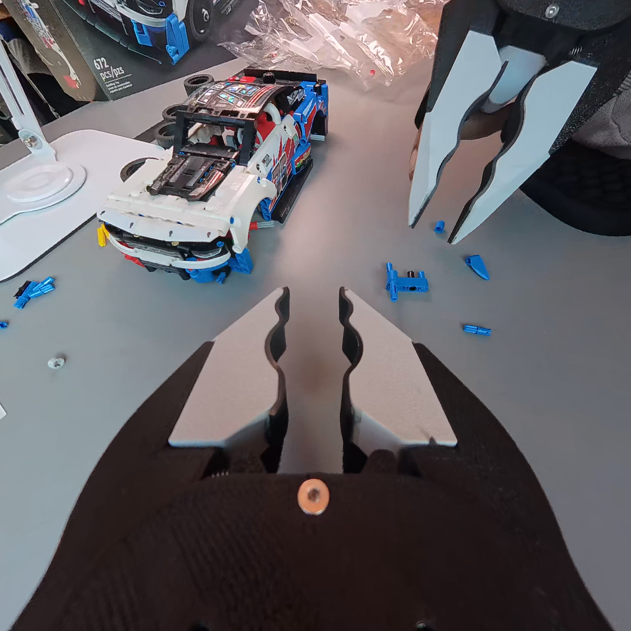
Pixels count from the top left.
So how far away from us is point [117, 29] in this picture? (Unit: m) 0.359
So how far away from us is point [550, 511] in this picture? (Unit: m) 0.052
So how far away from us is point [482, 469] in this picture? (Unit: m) 0.058
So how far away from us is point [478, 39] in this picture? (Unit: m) 0.145
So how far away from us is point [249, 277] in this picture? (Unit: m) 0.216
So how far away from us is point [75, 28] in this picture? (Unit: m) 0.337
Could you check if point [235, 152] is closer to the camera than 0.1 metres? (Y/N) N
